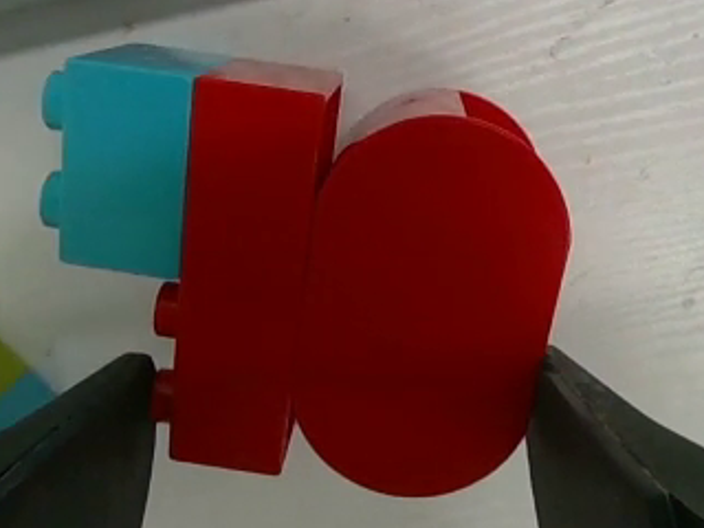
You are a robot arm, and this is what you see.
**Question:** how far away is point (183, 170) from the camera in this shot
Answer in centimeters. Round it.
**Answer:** roughly 13 centimeters

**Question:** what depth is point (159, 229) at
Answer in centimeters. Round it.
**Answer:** roughly 13 centimeters

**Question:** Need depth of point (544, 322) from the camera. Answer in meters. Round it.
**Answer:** roughly 0.13 meters

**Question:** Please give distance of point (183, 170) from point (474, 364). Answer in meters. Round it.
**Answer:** roughly 0.05 meters

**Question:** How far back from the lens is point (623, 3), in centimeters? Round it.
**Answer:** roughly 17 centimeters

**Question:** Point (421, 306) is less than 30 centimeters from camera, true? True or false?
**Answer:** true

